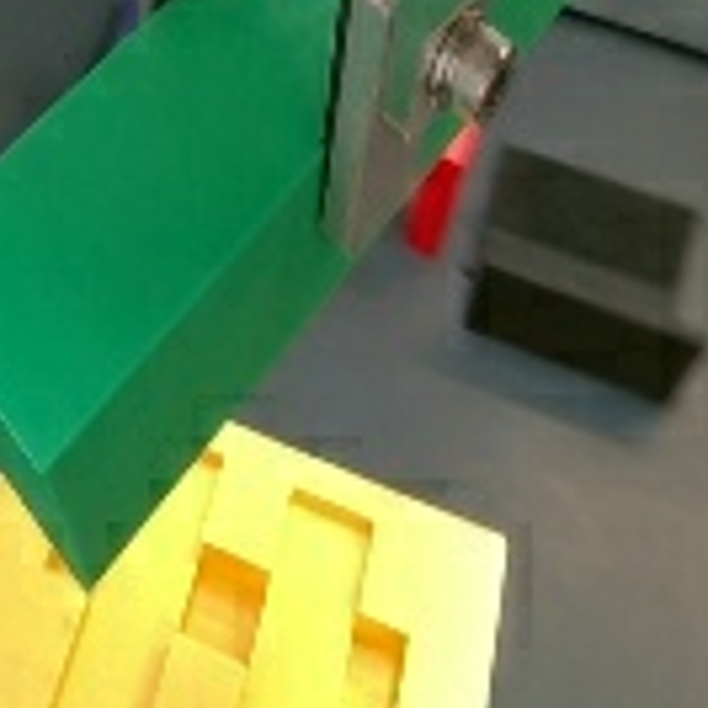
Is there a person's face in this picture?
No, there is no face in view.

When you look at this picture and think about how far things are from the camera, which would you say is nearer, the spot at (279, 82) or the spot at (646, 380)?
the spot at (279, 82)

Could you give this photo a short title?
Colourful parts on a grey surface

Quick check: how far is the spot at (625, 380) from the point located at (34, 652)? No need to be exact.
34 centimetres

Please report the distance between the lens and the point located at (34, 652). No need to be exact.
34 centimetres

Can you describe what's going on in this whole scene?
A green angular piece with a metal plate and a round metal fitting reaches in from the upper left, over a grey surface. Below it is a bright yellow piece with rectangular recesses. A dark, blurry block sits on the right, with a small red object near the metal plate.

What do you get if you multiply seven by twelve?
Eighty-four

